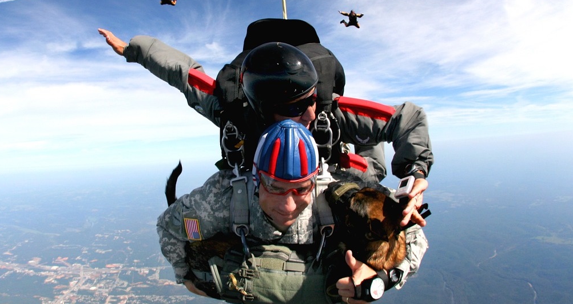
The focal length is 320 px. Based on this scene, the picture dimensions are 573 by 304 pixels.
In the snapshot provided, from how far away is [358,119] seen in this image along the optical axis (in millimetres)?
2334

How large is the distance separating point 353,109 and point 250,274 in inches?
52.8

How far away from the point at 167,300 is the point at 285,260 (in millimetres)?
61108

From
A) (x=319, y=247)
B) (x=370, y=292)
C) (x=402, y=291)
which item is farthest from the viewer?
(x=402, y=291)

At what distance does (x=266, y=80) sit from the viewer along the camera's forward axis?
2001 mm

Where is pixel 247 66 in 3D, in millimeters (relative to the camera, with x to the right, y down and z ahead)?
(-260, -563, 2104)

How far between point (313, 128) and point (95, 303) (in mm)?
66174

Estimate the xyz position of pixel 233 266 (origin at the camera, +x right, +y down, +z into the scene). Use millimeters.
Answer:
(-378, 796, 2270)

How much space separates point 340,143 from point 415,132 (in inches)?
19.7

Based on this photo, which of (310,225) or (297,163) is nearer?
(297,163)

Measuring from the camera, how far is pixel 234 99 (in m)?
2.27

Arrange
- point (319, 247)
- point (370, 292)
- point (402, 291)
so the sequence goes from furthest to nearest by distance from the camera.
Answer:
point (402, 291)
point (319, 247)
point (370, 292)

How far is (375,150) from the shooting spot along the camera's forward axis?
292cm

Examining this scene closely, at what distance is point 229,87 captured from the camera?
7.50ft

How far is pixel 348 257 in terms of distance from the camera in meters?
1.94

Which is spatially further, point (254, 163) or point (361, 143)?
point (361, 143)

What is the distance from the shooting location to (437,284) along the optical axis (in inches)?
2310

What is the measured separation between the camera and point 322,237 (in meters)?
2.23

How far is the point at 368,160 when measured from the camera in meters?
2.84

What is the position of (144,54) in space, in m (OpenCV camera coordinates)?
(-1.14, -0.79, 2.52)

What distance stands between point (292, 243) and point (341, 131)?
881 mm

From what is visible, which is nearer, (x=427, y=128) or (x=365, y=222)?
(x=365, y=222)

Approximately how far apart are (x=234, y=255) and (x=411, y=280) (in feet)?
231
